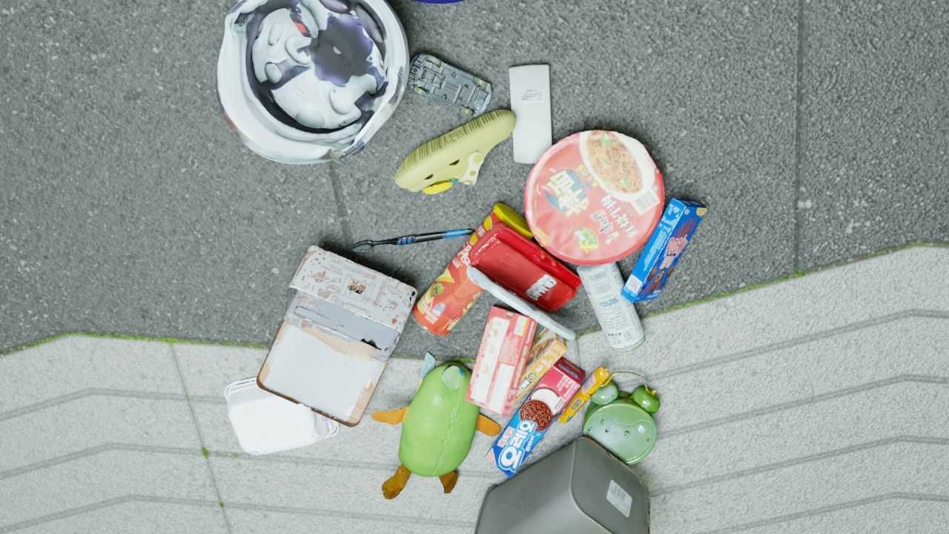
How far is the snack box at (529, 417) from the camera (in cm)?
109.2
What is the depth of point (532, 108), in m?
0.944
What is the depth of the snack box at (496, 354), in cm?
103.4
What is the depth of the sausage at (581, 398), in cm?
107.1
